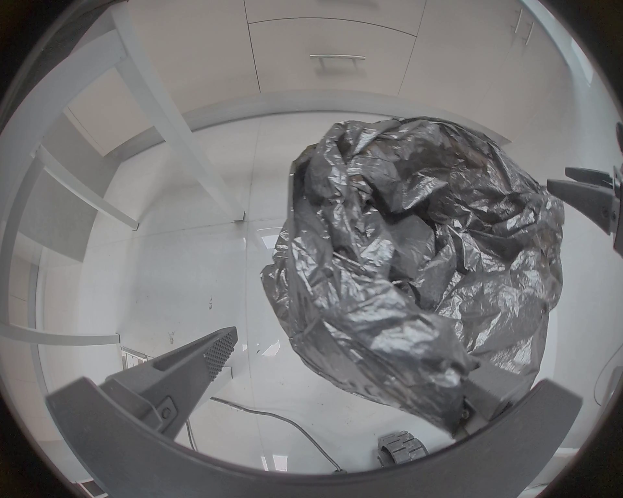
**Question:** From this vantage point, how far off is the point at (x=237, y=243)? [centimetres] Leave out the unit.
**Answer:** 35.0

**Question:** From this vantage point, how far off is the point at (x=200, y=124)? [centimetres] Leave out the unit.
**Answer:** 48.8

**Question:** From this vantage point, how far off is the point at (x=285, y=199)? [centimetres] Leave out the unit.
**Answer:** 38.8

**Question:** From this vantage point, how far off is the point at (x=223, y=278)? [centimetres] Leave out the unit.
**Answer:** 32.5

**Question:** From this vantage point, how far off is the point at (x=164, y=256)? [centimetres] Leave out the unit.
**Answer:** 33.8

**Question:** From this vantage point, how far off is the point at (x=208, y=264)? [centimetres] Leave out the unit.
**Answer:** 33.3

